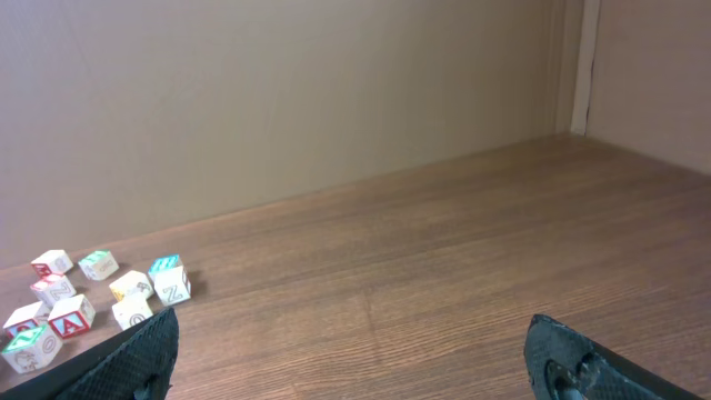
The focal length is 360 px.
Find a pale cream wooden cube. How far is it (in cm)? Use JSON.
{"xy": [131, 311], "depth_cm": 37.8}
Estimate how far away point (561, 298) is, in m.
0.331
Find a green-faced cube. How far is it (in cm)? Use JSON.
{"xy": [97, 265], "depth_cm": 49.0}
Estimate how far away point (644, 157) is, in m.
0.550
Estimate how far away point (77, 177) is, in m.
0.551
